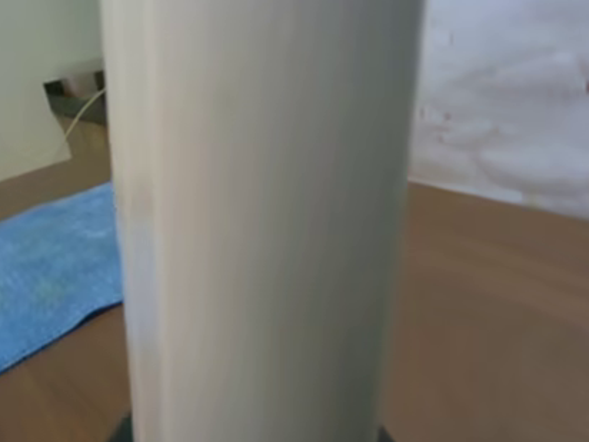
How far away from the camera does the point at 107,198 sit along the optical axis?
0.593 m

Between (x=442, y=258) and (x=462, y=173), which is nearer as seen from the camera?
(x=442, y=258)

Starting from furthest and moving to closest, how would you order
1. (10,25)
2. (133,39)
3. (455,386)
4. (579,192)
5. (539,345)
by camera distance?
1. (10,25)
2. (579,192)
3. (539,345)
4. (455,386)
5. (133,39)

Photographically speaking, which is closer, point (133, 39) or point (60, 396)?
point (133, 39)

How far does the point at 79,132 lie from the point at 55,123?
33.5 cm

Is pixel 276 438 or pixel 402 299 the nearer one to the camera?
pixel 276 438

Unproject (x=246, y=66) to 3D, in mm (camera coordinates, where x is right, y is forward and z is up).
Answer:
(-5, 49, 16)

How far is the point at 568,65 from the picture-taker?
16.06 inches

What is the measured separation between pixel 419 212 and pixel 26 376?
373mm

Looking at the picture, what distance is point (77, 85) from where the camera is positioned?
1503mm

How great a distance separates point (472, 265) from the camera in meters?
0.389

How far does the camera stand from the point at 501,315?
0.332 metres

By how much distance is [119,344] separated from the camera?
1.096ft

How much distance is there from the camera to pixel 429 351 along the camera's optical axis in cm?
30.8

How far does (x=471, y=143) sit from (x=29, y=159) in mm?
1487

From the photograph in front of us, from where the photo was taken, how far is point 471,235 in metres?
0.431

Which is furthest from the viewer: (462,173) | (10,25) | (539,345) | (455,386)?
(10,25)

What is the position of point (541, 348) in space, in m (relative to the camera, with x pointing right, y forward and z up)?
(0.149, 0.303, -0.078)

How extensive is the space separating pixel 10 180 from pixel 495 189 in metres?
0.695

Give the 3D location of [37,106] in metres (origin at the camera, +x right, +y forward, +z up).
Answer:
(-0.862, 1.488, 0.385)

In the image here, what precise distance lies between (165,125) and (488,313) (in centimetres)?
32.7

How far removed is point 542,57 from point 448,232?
16.6cm

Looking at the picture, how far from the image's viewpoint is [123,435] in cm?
7.1
